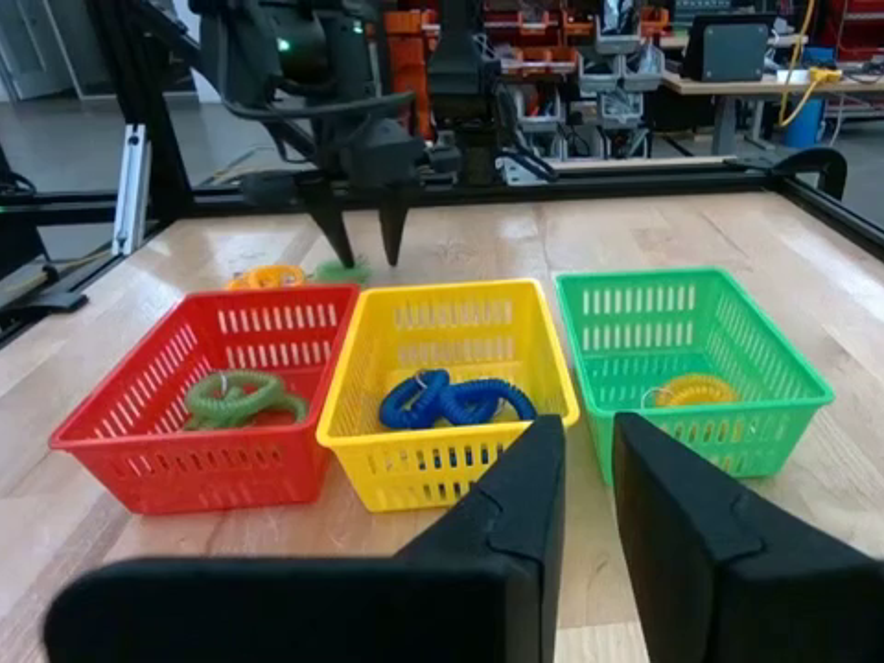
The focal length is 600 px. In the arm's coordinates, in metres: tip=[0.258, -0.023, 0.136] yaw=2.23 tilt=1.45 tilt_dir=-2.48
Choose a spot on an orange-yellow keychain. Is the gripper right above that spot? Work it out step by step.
Orange-yellow keychain: pixel (689, 391)
Going straight down, the gripper lands: below the picture
Offset right in the picture: about 0.074 m
Offset up in the picture: about 0.190 m
Picture right, in the arm's axes = (cos(yaw), sin(yaw)) = (cos(2.23), sin(2.23)) = (-0.612, 0.790)
Picture up, in the arm's axes = (-sin(yaw), cos(yaw)) = (-0.790, -0.612)
Move = offset right * picture right + offset up * picture up = 0.074 * (-0.612, 0.790) + 0.190 * (-0.790, -0.612) = (-0.195, -0.058) m
New position = tip + move = (0.258, -0.023) + (-0.195, -0.058) = (0.063, -0.081) m
Length of the move = sqrt((-0.195)^2 + (-0.058)^2) = 0.203 m
Lined up (within 0.02 m)? 0.203 >= 0.02, so no
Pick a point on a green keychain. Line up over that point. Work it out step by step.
Green keychain: pixel (240, 398)
Going straight down, the gripper lands: below the picture
Offset right in the picture: about -0.176 m
Offset up in the picture: about 0.191 m
Picture right, in the arm's axes = (cos(yaw), sin(yaw)) = (cos(2.23), sin(2.23)) = (-0.612, 0.790)
Picture up, in the arm's axes = (-sin(yaw), cos(yaw)) = (-0.790, -0.612)
Move = offset right * picture right + offset up * picture up = -0.176 * (-0.612, 0.790) + 0.191 * (-0.790, -0.612) = (-0.043, -0.256) m
New position = tip + move = (0.258, -0.023) + (-0.043, -0.256) = (0.215, -0.279) m
Length of the move = sqrt((-0.043)^2 + (-0.256)^2) = 0.260 m
Lined up to begin with (within 0.02 m)? 0.260 >= 0.02, so no
